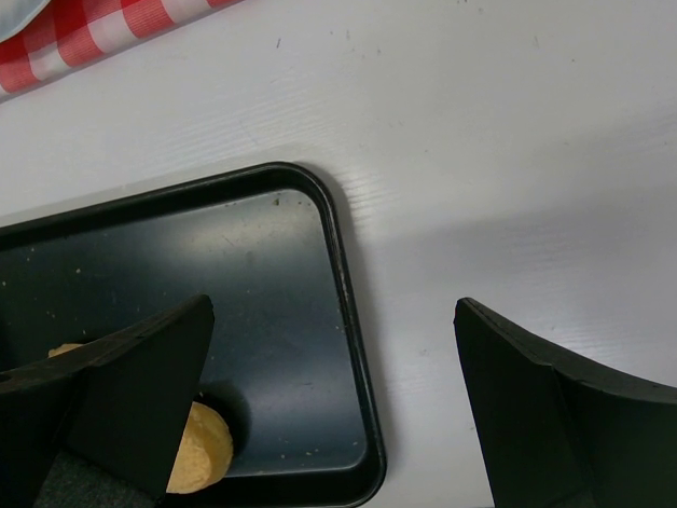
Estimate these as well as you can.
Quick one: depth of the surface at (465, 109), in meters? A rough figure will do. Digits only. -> 0.26
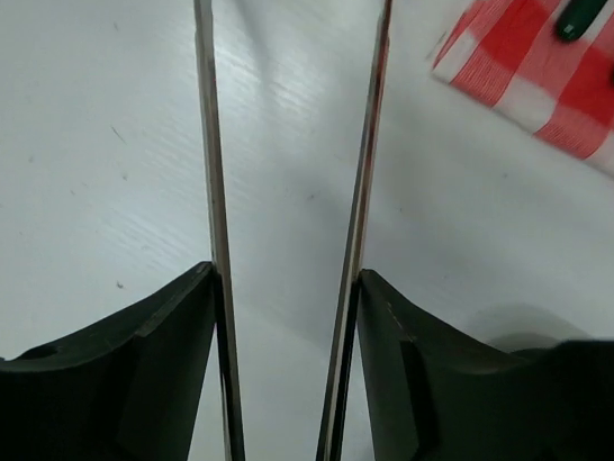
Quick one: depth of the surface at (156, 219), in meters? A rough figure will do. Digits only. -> 0.26
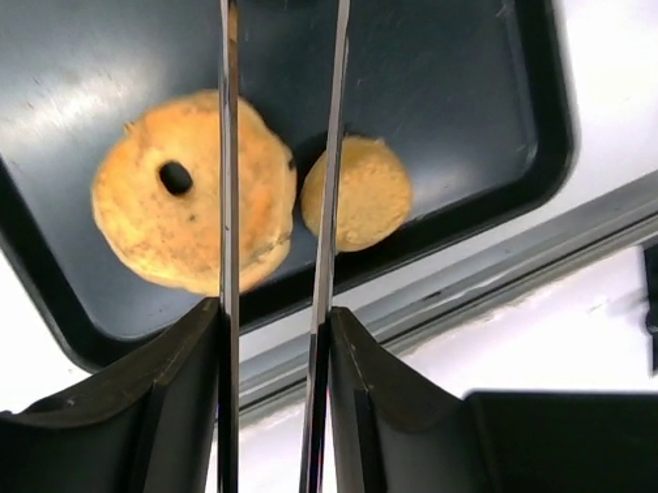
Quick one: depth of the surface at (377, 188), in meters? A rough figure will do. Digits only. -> 0.29
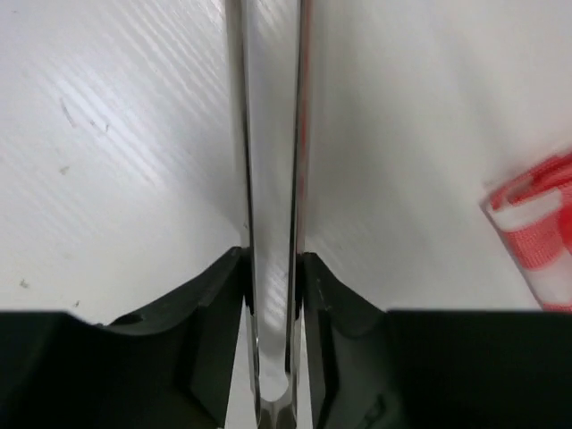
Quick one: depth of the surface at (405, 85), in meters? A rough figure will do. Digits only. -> 0.13
